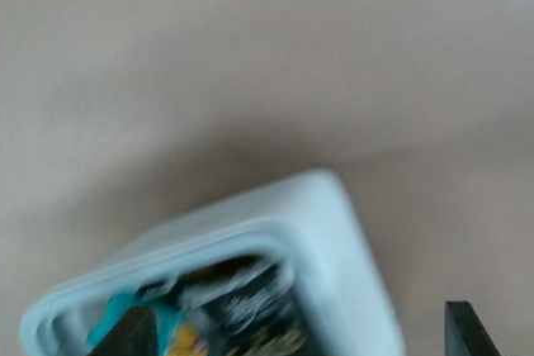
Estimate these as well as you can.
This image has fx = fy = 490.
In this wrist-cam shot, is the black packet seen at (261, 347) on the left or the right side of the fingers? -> Going by the photo, left.
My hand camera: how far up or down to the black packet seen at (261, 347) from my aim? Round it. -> I'd say 3 cm down.
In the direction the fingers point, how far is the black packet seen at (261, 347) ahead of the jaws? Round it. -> The black packet seen at (261, 347): 3 cm.
